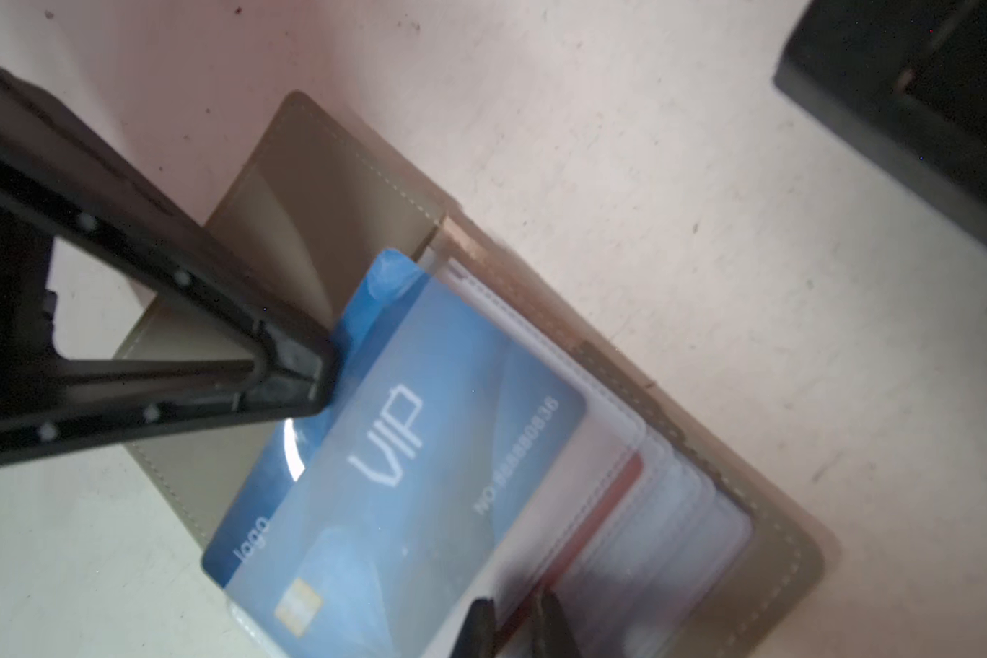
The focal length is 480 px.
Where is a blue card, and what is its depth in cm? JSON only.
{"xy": [384, 496], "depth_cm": 10.3}
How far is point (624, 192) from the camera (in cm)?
10.2
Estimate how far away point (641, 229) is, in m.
0.10
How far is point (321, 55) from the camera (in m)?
0.13
